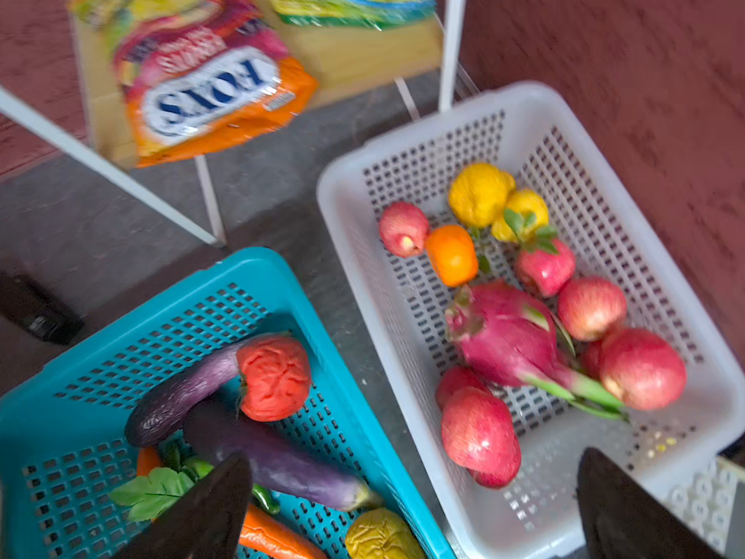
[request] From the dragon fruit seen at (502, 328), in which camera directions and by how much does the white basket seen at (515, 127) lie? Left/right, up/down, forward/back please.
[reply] Right 3.5 centimetres, up 19.5 centimetres, forward 7.3 centimetres.
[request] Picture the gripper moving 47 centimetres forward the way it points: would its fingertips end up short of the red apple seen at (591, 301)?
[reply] No.
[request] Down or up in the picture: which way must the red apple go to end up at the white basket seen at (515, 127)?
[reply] Up.
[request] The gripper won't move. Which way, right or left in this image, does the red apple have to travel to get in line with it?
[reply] Left.
